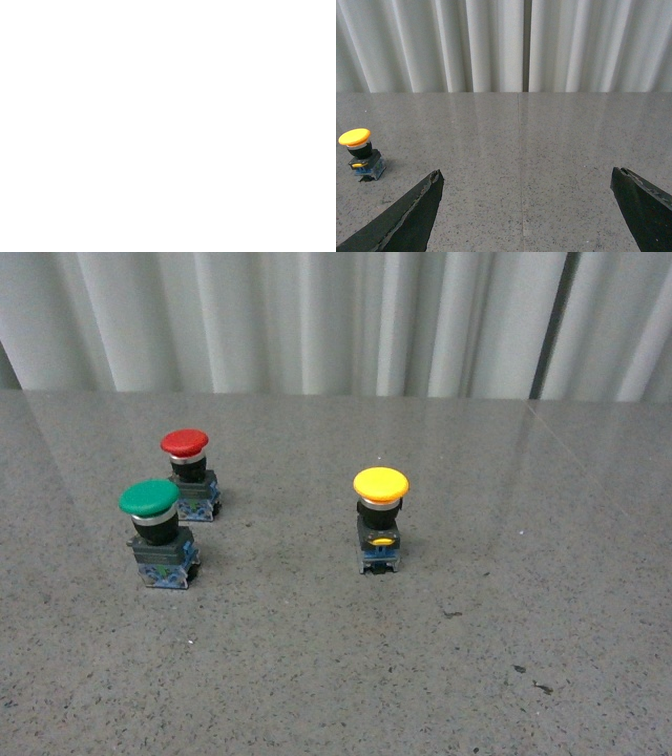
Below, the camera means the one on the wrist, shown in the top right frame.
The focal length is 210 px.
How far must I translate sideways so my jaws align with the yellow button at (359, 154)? 21.7 centimetres to the left, roughly.
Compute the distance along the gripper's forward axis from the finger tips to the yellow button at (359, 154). Estimated 16.3 centimetres.
